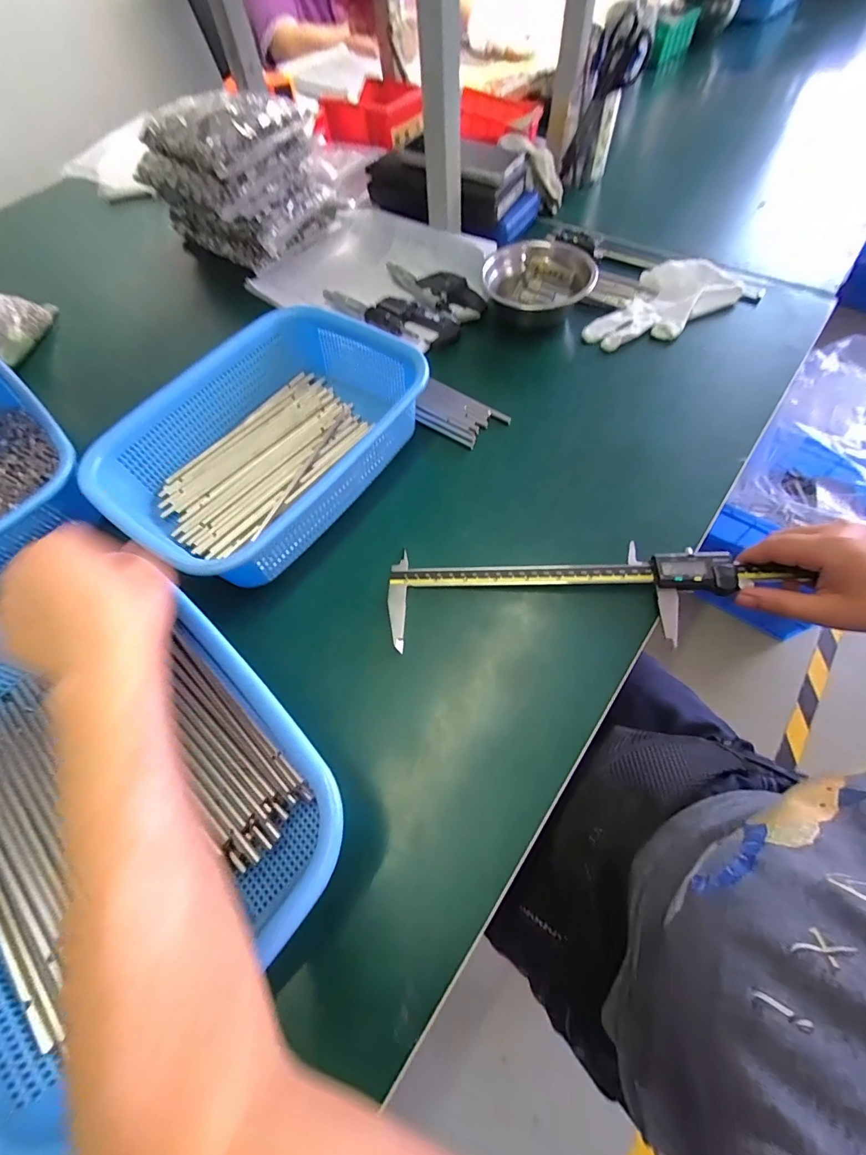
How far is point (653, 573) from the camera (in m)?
0.339
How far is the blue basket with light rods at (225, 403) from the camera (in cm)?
40.3
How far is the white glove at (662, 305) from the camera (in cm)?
50.5
